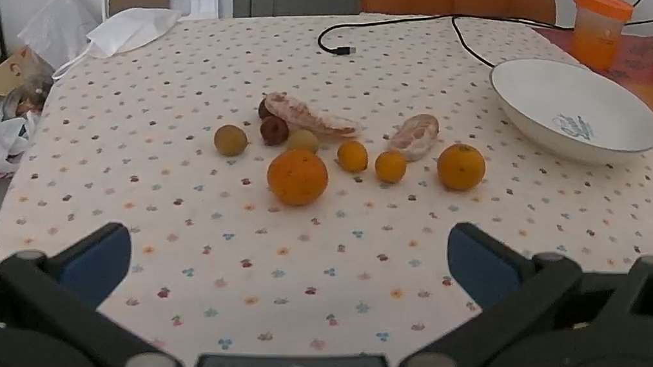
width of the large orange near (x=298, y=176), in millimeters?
approx. 41 mm
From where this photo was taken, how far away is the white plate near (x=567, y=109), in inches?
approx. 19.0 in
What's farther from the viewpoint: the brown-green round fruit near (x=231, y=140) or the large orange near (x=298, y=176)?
the brown-green round fruit
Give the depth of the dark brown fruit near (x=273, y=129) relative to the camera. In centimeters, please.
approx. 40.7 cm
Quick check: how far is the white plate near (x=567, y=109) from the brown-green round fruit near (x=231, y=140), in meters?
approx. 0.377 m
